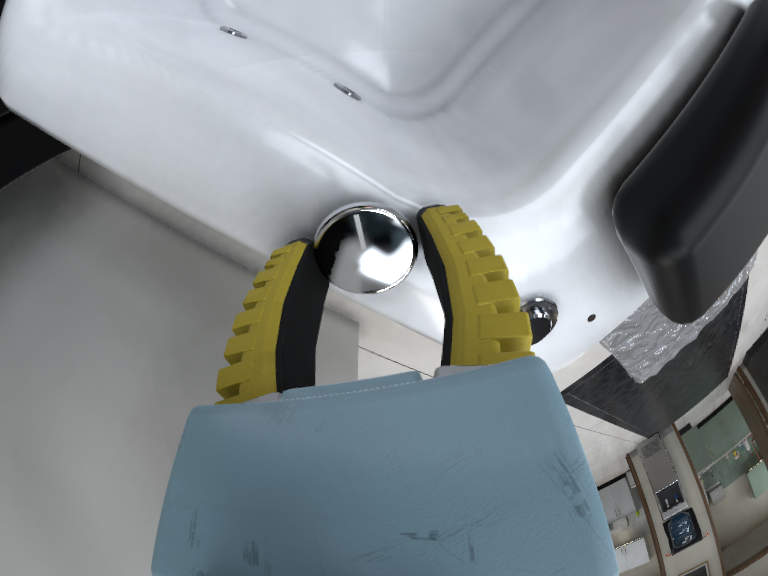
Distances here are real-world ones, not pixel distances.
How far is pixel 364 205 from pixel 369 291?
0.044 m

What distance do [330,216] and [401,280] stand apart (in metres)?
0.045

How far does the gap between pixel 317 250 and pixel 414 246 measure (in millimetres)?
43

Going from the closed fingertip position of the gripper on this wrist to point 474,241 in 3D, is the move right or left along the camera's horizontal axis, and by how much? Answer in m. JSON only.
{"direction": "right", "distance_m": 0.037}

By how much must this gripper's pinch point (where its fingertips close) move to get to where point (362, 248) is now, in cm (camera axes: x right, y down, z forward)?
(-0.3, -0.1, -0.9)

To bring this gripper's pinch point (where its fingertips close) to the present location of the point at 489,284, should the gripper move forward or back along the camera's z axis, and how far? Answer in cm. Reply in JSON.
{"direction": "back", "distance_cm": 5.9}

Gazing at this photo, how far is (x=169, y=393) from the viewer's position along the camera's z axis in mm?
336

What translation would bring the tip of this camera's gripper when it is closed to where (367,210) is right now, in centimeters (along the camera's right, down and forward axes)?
(0.0, -1.5, -1.9)

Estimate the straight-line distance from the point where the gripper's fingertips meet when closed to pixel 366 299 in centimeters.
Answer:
4.0

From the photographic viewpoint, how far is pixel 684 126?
8.2 centimetres

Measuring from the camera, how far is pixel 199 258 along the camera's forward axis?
53.4 cm

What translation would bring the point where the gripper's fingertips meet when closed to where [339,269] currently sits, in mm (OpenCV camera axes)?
(-14, 8, -2)

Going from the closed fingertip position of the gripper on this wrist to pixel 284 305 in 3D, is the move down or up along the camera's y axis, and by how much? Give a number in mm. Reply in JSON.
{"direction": "down", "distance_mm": 22}

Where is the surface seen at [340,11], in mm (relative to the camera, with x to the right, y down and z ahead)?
(-49, -309, 234)

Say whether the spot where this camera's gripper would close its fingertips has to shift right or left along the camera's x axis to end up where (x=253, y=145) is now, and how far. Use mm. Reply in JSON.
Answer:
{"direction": "left", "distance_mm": 51}

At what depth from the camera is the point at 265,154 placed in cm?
11.8

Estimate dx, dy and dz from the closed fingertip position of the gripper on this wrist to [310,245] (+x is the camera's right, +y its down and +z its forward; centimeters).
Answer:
(-2.7, -0.3, -0.6)

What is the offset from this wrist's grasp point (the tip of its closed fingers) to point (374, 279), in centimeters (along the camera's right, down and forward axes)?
(0.2, 1.2, 0.3)

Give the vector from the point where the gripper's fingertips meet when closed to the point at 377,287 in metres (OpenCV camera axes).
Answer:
(0.003, 0.016, 0.006)

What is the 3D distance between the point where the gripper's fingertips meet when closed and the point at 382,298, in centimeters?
4.0
